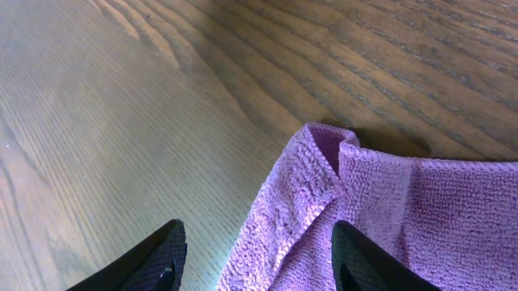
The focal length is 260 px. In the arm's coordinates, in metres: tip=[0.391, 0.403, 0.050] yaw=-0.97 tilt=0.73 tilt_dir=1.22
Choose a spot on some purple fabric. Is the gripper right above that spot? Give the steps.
Purple fabric: at (430, 206)
Spot straight below the gripper: (289, 227)
Gap right in the picture ~ 0.060 m
Gap up in the picture ~ 0.011 m
Picture right, in the arm's axes = (cos(yaw), sin(yaw)) = (cos(-0.97), sin(-0.97)) = (0.565, -0.825)
Picture up, in the arm's axes = (-sin(yaw), cos(yaw)) = (0.825, 0.565)
Move = gap right * picture right + gap up * picture up = 0.060 * (0.565, -0.825) + 0.011 * (0.825, 0.565) = (0.043, -0.043) m
Target = tip + move = (0.391, 0.403) + (0.043, -0.043) = (0.434, 0.360) m
Distance to move = sqrt(0.043**2 + (-0.043)**2) = 0.061 m
Lined up (within 0.02 m)? 0.061 >= 0.02, so no
